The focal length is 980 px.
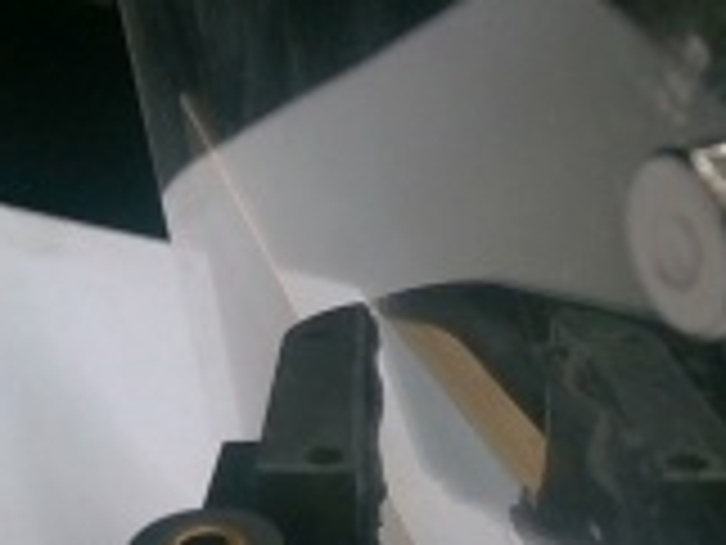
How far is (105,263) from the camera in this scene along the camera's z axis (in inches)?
23.60

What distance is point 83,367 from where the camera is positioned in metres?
0.497

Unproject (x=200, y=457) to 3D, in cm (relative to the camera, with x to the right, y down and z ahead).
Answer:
(-7.8, 9.0, 47.4)

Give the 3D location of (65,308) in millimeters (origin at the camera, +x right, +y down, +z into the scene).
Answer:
(-161, 20, 536)

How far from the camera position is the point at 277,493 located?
0.251 feet

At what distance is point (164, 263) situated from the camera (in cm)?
63.5

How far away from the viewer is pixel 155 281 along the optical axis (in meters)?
0.609

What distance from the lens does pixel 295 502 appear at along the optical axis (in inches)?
2.99

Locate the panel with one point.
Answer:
(696, 56)

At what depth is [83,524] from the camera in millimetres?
399

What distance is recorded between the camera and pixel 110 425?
46.6 cm
